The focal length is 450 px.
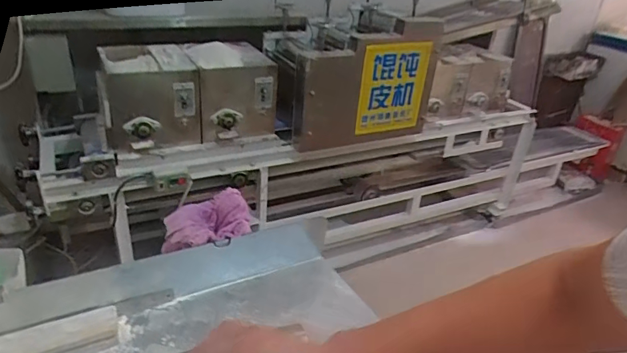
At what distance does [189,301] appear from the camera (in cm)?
70.2

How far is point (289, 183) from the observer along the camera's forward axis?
83.15 inches

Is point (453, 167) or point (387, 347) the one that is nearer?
point (387, 347)

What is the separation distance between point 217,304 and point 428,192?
1830 millimetres

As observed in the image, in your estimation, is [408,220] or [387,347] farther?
[408,220]

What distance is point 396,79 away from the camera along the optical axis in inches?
66.46

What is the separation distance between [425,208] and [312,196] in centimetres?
62.0

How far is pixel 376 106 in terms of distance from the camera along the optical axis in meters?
1.67

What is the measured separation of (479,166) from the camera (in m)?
2.52

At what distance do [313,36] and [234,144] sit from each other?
18.88 inches

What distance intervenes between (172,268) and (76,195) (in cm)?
79.3

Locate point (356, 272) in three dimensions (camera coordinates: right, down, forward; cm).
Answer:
(23.7, 53.3, 252.7)

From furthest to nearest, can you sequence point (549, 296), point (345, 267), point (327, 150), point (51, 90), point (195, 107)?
point (345, 267)
point (327, 150)
point (51, 90)
point (195, 107)
point (549, 296)

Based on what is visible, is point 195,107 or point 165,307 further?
point 195,107

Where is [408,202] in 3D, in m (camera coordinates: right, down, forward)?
(0.492, 0.134, 2.347)

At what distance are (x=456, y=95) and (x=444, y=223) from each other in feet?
2.79

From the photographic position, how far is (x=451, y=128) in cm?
219.4

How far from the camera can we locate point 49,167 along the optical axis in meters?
1.43

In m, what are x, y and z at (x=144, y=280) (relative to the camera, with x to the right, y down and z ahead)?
(-0.256, 0.157, 0.686)

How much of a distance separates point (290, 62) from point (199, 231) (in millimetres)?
968

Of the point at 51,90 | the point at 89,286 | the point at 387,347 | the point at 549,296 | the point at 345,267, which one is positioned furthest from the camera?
the point at 345,267

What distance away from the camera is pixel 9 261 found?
2.030 ft

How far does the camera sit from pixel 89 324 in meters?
0.60
